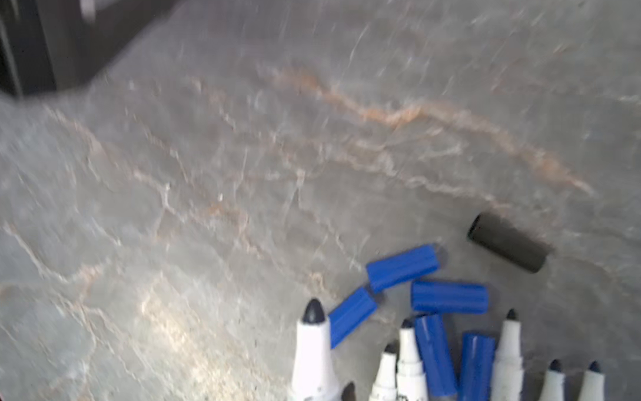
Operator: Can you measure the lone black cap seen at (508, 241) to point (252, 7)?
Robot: Approximately 193 mm.
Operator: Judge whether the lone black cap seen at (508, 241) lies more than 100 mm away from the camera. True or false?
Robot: true
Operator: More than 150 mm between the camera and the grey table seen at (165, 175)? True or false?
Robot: true
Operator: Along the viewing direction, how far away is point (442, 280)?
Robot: It's roughly 201 mm from the lens.
